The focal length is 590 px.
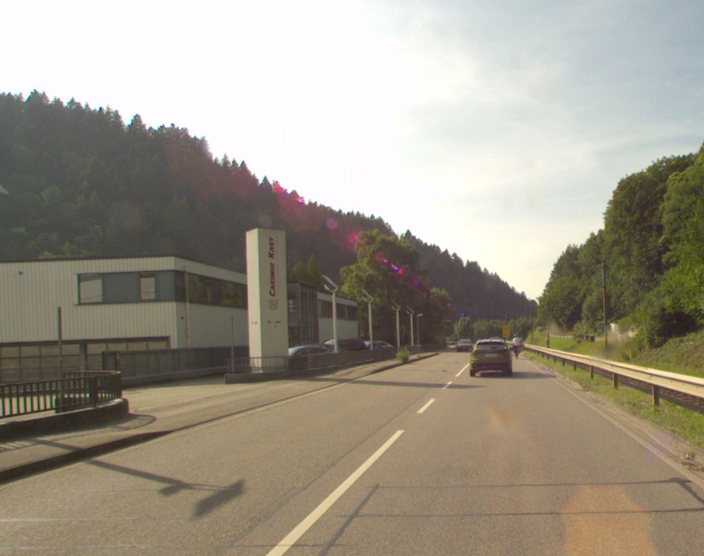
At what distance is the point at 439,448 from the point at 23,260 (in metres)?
31.9

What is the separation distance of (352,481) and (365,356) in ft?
95.5

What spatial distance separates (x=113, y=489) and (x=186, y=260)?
2838cm

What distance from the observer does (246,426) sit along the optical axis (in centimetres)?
1121

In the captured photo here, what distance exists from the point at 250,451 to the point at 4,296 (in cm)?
3049

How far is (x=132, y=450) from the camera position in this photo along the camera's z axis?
9.30 meters

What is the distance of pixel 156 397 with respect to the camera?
789 inches

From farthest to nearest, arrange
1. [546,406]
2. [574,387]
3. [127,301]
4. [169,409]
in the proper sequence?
[127,301] → [574,387] → [169,409] → [546,406]

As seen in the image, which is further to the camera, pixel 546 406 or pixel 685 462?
pixel 546 406

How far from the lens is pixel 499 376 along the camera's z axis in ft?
73.4

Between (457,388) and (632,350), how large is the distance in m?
31.3

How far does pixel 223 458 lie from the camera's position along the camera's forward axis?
8253 mm

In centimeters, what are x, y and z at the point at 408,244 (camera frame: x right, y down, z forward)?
(761, -416, 7643)

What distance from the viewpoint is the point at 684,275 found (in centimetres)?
3623

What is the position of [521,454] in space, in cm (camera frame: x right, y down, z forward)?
(216, 223, 716)

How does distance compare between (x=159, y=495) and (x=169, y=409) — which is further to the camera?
(x=169, y=409)

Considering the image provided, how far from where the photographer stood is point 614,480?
565 centimetres

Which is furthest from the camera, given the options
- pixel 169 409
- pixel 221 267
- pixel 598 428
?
pixel 221 267

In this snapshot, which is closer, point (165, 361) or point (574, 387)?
point (574, 387)

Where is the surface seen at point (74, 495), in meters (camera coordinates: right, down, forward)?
(-2.71, 2.21, 6.63)

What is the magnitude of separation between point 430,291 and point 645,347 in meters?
39.9

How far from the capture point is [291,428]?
35.1ft

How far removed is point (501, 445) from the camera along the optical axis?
793cm
